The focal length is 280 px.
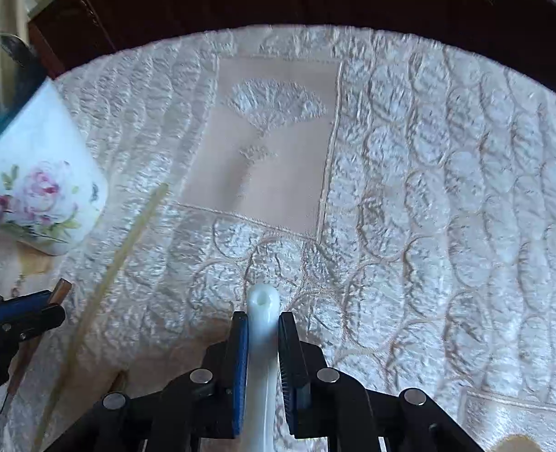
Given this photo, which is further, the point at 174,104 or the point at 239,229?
the point at 174,104

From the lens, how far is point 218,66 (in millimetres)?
203

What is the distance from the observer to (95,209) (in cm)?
18.8

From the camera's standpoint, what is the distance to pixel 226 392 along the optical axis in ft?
0.228

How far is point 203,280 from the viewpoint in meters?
0.151

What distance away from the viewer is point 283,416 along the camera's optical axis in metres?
0.110

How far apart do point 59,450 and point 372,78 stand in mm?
238

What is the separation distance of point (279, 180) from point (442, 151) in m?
0.111

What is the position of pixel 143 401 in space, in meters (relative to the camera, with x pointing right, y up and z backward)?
(-0.039, -0.051, -0.064)

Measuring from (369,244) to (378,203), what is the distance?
2.7 centimetres

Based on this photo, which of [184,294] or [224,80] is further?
[224,80]

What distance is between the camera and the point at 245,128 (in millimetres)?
195

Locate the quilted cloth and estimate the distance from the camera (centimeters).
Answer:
(437, 200), 15.1 centimeters

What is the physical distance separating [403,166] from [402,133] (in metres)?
0.024

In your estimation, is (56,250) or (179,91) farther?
(179,91)

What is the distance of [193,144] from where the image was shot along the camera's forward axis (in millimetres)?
200

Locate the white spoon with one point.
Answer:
[262,304]

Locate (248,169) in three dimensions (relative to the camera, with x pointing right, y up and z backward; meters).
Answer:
(-0.019, 0.037, -0.182)

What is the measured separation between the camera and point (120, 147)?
22.5 centimetres
